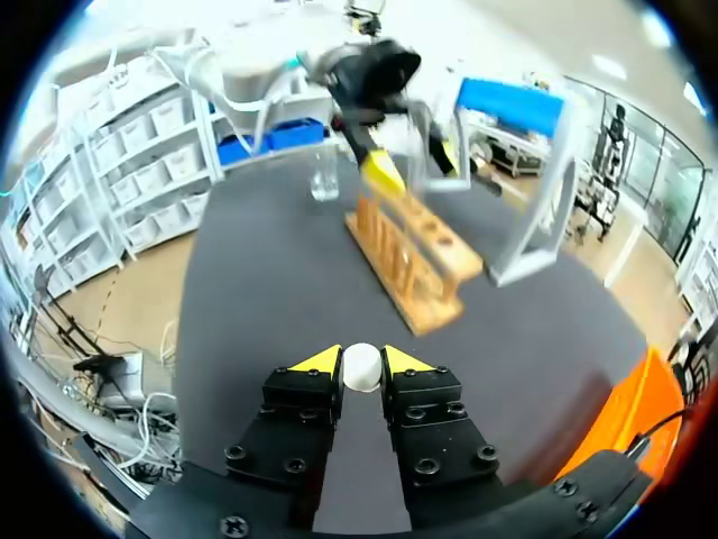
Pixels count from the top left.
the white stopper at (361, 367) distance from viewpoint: 0.111 meters
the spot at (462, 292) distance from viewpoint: 0.292 meters
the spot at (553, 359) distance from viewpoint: 0.200 meters
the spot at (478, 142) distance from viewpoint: 2.684 meters
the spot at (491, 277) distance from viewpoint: 0.305 meters
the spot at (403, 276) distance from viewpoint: 0.286 meters
